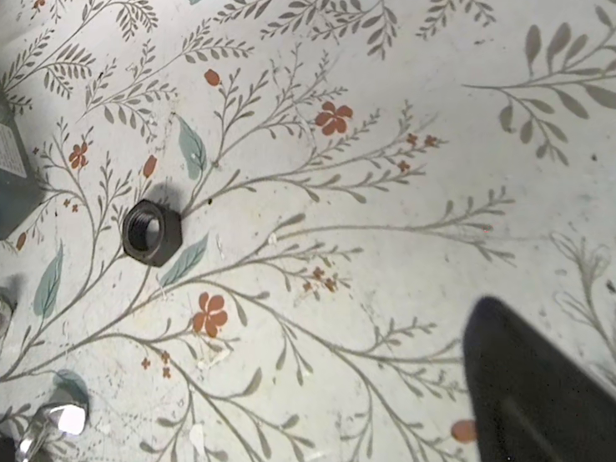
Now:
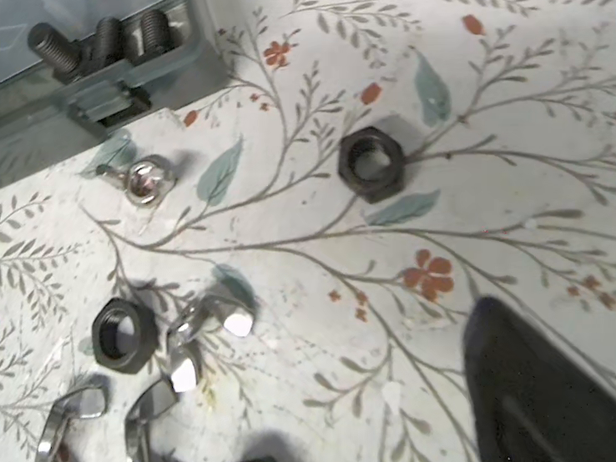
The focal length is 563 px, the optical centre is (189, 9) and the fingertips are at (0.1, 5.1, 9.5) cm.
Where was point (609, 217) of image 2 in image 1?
[322, 211]
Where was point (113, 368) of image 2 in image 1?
out of view
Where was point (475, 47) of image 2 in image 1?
[216, 97]
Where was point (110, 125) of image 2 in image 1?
out of view
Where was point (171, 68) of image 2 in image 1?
out of view
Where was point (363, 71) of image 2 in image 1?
[142, 148]
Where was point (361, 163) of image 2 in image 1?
[147, 234]
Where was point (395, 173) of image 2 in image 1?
[170, 233]
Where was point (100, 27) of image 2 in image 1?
out of view
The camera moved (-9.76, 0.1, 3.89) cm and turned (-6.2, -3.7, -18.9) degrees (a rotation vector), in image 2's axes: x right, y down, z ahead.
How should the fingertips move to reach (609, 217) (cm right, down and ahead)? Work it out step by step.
In image 1: (322, 211)
Lens distortion: small
Without the rotation = (322, 211) rotated by (6.2, 3.7, 18.9) degrees = (293, 185)
Shift in x = 293 - 609 = -316 px
Pixels from centre = 293 - 189 = 104 px
Depth = (focal length * move right - pixels from centre * move ahead) / shift = (563 * (-9.76) - 104 * 3.89) / (-316) = (-5494.88 - 404.56) / (-316) = -5899.44 / (-316) = 18.7 cm
Right of the camera: about 14.1 cm
Down from the camera: about 6.5 cm
Offset = (right, down, depth) - fingertips = (14.1, 6.5, 18.7) - (0.1, 5.1, 9.5) = (14.0, 1.4, 9.2) cm
Is that point where the fingertips would close? no
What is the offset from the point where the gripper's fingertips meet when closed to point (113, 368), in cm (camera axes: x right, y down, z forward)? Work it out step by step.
In image 1: out of view, so can't triangulate
Estimated depth: about 22.1 cm
Right of the camera: about -3.0 cm
Down from the camera: about 13.2 cm
Offset = (right, down, depth) - fingertips = (-3.0, 13.2, 22.1) - (0.1, 5.1, 9.5) = (-3.1, 8.1, 12.6) cm
Is that point where the fingertips would close? no
